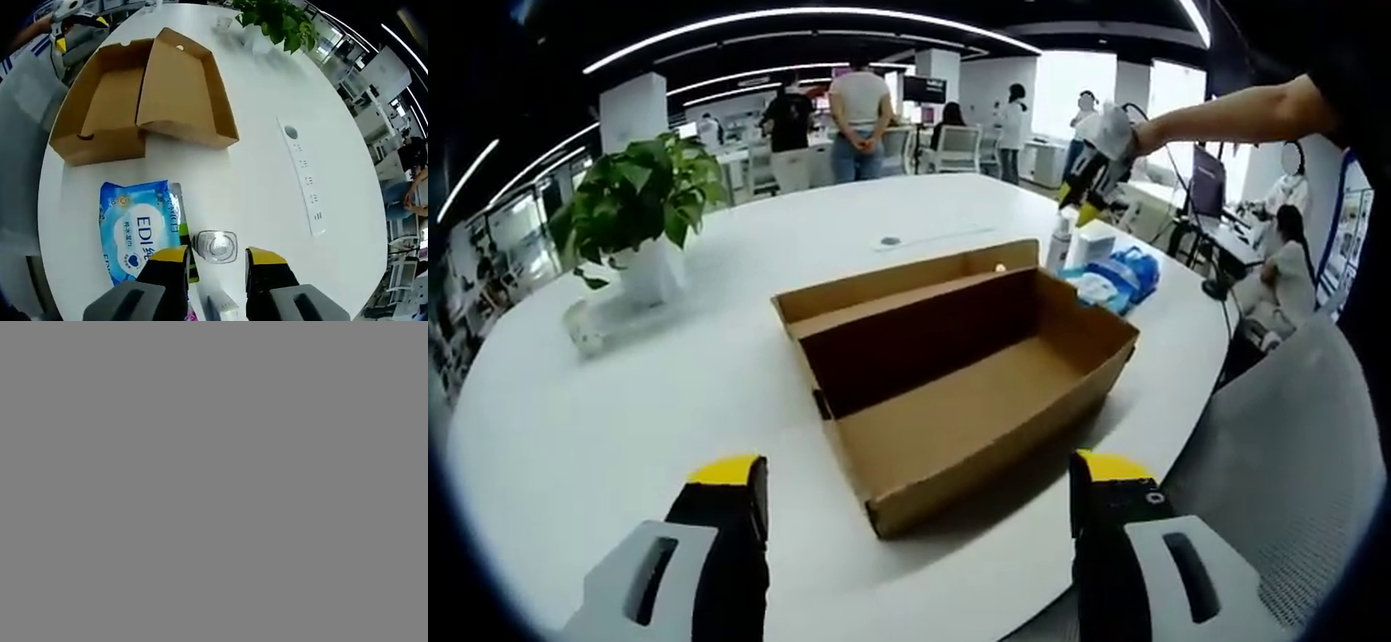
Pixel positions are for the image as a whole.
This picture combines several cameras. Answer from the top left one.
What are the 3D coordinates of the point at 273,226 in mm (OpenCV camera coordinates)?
(107, 117, 253)

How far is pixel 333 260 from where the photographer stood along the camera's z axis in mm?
245

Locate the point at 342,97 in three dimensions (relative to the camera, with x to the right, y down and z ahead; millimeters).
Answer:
(2409, -1268, 2110)

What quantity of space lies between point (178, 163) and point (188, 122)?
0.070 metres

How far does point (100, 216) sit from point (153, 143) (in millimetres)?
152

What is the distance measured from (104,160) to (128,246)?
0.149m

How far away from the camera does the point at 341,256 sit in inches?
9.97

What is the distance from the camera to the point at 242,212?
0.252 metres

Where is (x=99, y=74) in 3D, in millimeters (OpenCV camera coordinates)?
(-296, -231, 290)

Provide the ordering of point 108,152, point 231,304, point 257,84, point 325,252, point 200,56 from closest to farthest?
point 231,304 → point 108,152 → point 325,252 → point 200,56 → point 257,84

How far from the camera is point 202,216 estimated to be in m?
0.235

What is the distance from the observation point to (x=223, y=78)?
1.280ft

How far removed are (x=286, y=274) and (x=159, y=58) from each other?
0.363 metres

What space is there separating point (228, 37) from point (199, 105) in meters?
0.525

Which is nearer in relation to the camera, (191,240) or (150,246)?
(150,246)

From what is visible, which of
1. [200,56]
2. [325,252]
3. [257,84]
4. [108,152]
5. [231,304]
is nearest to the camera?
[231,304]

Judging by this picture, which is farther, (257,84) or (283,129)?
(257,84)

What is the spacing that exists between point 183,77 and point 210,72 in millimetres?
88

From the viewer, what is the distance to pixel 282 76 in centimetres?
49.5

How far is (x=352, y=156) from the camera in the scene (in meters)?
0.425

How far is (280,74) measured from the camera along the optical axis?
1.617 ft

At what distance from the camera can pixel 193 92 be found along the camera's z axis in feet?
0.974

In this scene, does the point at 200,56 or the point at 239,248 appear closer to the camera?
the point at 239,248
